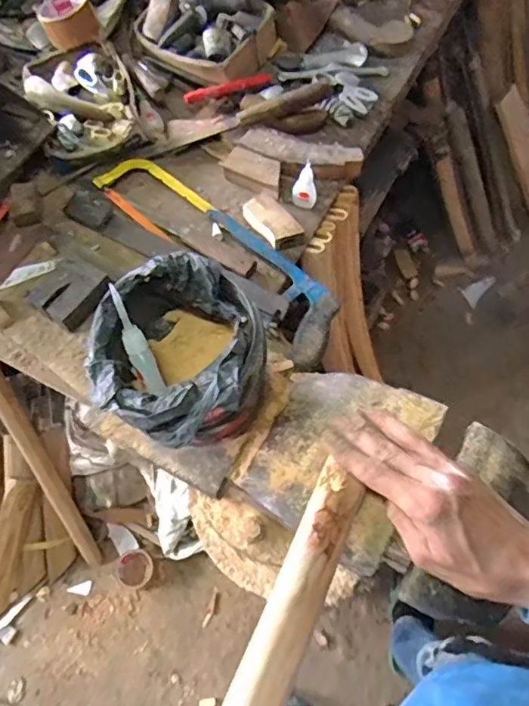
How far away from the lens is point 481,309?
61.12 inches

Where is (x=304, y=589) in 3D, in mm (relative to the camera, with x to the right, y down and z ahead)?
(26, 158, 369)

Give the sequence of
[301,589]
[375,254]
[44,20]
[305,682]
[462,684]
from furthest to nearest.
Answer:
[375,254] → [305,682] → [44,20] → [462,684] → [301,589]

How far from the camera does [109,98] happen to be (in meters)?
0.883

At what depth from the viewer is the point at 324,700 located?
3.997ft

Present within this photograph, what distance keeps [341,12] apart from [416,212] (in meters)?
0.745

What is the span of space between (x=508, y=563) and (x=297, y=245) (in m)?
0.541

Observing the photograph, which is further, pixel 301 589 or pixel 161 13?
pixel 161 13

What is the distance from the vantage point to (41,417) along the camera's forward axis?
3.767ft

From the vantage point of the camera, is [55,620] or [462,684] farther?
[55,620]

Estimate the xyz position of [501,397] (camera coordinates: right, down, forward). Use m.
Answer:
(0.642, 0.122, 1.498)

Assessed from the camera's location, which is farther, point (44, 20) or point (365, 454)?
point (44, 20)

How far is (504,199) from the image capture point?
1601 mm

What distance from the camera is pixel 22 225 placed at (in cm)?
80.7

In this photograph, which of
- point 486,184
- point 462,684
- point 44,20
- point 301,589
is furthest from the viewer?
point 486,184

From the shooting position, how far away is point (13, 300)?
0.770m

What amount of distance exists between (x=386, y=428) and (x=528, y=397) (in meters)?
1.250

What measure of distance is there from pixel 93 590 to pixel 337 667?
0.584 metres

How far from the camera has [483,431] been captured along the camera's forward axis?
0.443m

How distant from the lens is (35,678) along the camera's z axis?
1.226m

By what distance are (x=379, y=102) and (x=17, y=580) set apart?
4.084 ft

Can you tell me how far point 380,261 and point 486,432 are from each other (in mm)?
1037

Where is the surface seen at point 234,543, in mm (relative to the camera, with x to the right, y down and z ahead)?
(-33, 208, 603)
